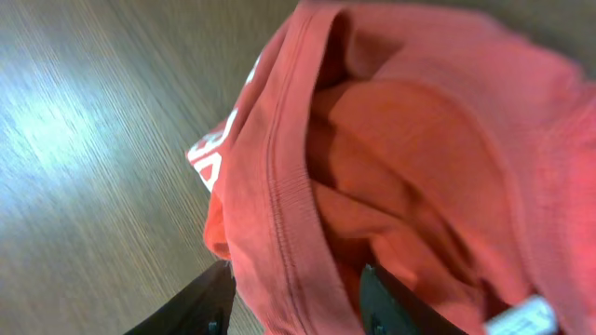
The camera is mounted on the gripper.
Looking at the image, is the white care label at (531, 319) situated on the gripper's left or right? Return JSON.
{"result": "right"}

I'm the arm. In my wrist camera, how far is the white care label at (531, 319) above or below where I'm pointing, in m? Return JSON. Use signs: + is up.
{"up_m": -0.036}

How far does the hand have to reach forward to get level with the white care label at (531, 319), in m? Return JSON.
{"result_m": 0.014}

